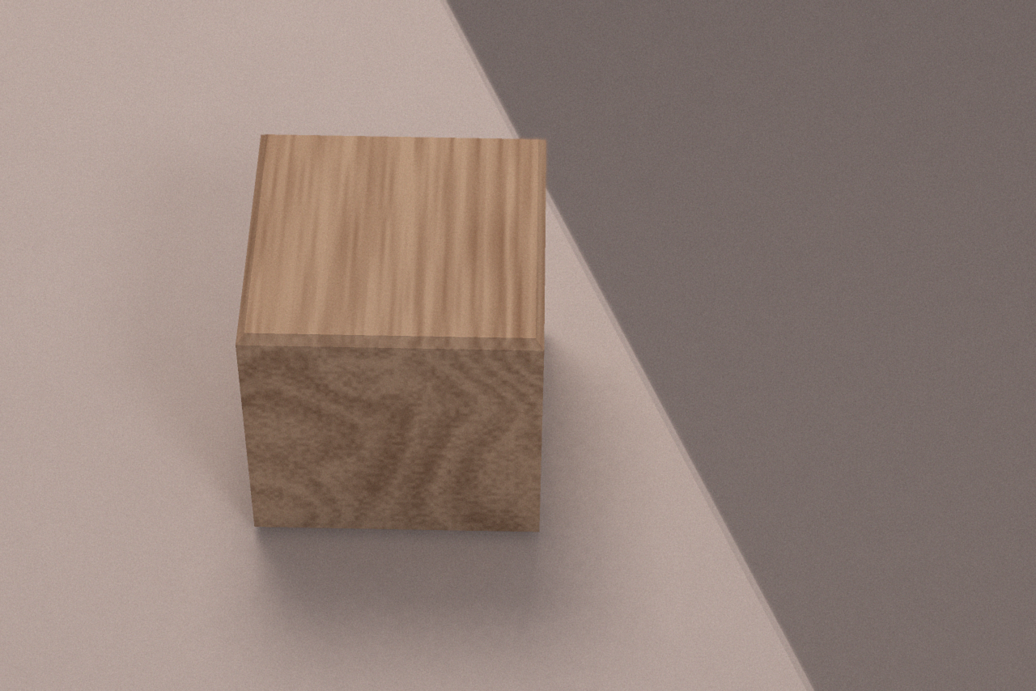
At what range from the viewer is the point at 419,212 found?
16.65 inches

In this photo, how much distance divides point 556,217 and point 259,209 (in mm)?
85

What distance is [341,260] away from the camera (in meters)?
0.415

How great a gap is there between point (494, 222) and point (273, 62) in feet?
0.379

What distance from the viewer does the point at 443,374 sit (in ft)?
1.341

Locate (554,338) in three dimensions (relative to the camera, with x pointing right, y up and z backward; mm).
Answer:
(7, 1, -470)

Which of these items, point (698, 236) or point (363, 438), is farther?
point (698, 236)

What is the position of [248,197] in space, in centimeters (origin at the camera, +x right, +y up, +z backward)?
(-5.2, 2.8, -49.5)

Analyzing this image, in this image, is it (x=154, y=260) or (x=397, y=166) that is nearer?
(x=397, y=166)

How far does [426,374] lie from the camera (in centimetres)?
40.9

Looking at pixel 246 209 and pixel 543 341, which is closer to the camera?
pixel 543 341

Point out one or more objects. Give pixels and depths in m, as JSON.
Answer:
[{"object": "block", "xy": [395, 332], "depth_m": 0.405}]

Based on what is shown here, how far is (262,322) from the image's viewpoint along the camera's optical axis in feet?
1.332

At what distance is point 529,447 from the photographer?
42.2 centimetres

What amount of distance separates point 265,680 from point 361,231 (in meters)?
0.075

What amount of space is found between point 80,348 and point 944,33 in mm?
1564

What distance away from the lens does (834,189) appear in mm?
1842

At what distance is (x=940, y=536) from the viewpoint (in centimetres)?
163.0
